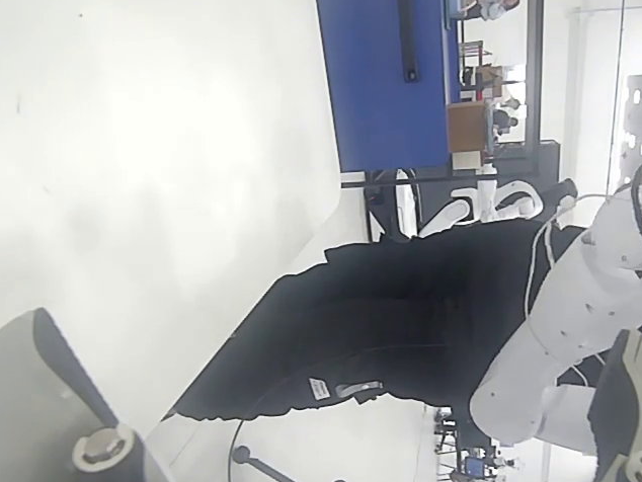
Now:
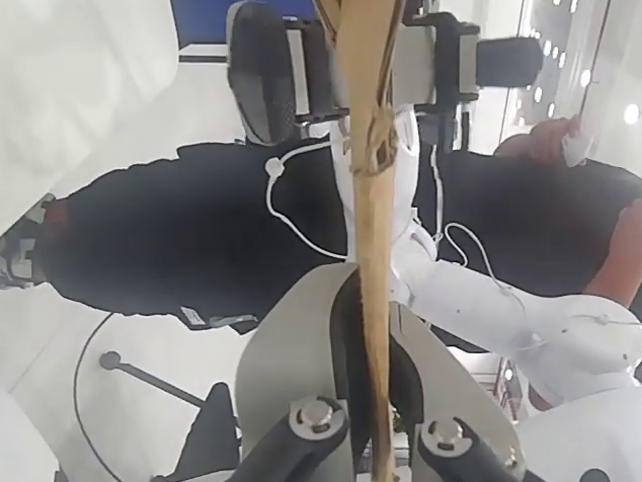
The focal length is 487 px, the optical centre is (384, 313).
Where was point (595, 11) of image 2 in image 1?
out of view
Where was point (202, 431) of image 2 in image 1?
out of view
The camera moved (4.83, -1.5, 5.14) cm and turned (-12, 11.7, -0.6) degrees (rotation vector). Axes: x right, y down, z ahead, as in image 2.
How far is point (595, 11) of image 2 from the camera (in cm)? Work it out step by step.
Match in image 1: out of view, so can't triangulate
Depth ≈ 639.5 cm
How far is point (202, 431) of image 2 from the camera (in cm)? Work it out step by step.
Match in image 1: out of view, so can't triangulate
Depth ≈ 144.9 cm
